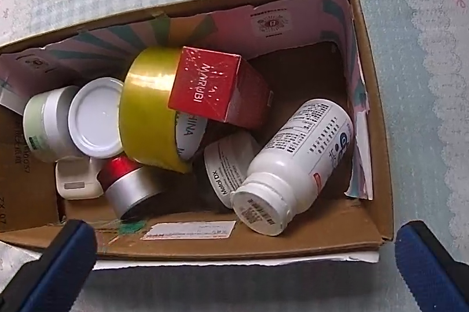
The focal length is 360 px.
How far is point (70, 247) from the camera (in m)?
0.095
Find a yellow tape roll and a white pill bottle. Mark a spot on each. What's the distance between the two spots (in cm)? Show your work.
Yellow tape roll: at (147, 118), depth ≈ 23.4 cm
White pill bottle: at (288, 173), depth ≈ 21.5 cm
Offset in the image plane ≈ 9.8 cm
Depth offset = 23.4 − 21.5 = 1.9 cm
Straight-line distance = √(offset in the image plane² + depth offset²) = √(9.8² + 1.9²) = 10.0 cm
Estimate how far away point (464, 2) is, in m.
0.280
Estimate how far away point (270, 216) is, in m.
0.207
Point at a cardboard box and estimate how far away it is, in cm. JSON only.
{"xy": [28, 212], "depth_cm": 28.3}
